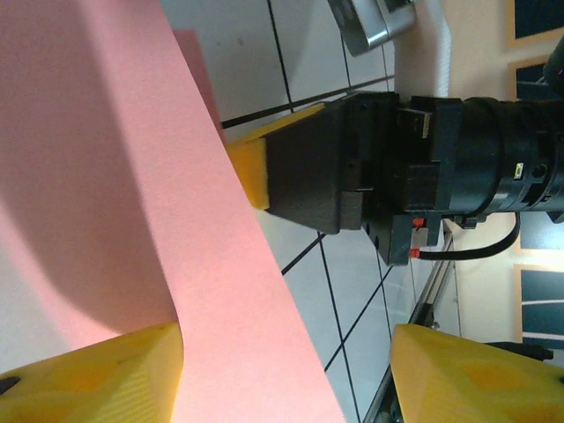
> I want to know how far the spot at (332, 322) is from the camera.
It's about 285 millimetres away.
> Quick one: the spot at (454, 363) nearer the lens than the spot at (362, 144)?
Yep
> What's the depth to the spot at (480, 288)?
About 690 millimetres from the camera.
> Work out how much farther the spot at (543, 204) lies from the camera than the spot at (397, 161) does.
About 26 millimetres further away.
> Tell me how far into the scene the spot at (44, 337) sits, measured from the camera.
Approximately 119 millimetres.
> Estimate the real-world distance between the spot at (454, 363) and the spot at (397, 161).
That's roughly 86 millimetres.
